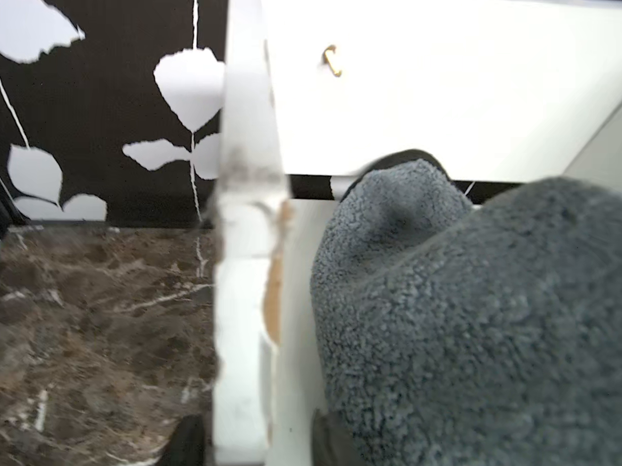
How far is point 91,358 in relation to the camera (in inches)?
14.17

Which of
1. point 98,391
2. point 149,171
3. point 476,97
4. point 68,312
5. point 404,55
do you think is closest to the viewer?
point 404,55

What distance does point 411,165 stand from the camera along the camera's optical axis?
0.604 feet

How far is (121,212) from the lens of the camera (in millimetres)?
504

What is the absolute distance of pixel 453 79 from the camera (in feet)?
0.543

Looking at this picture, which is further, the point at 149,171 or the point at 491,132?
the point at 149,171

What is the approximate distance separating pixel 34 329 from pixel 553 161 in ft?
1.681

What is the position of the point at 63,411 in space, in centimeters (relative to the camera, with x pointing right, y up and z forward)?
(-26.1, -17.6, 32.1)

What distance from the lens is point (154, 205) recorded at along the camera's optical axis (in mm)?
506

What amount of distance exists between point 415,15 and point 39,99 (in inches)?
17.24

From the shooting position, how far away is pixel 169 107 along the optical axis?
1.332 ft

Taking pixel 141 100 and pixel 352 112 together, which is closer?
pixel 352 112

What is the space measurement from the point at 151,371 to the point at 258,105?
1.269 ft

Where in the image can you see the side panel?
(244, 310)

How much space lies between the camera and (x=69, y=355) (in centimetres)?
35.6

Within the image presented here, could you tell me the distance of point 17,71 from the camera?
1.124 ft

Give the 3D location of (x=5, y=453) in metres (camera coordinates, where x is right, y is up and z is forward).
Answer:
(-0.296, -0.202, 0.287)

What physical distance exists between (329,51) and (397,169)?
66mm
